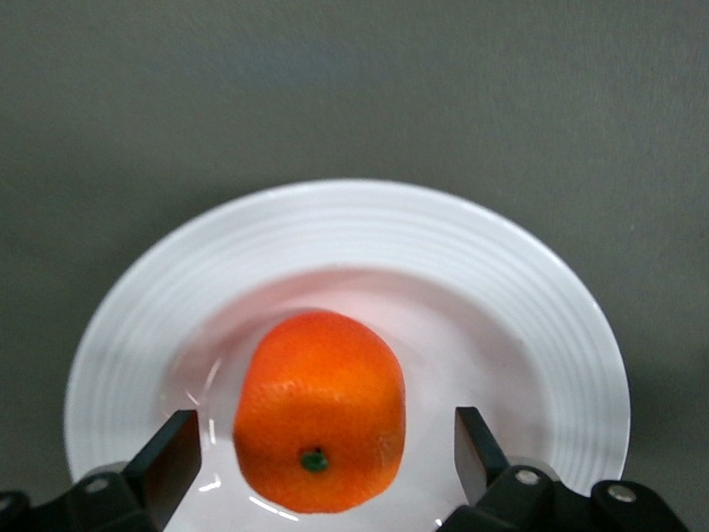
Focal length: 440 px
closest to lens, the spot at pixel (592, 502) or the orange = spot at pixel (592, 502)
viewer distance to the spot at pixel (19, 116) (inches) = 6
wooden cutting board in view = N
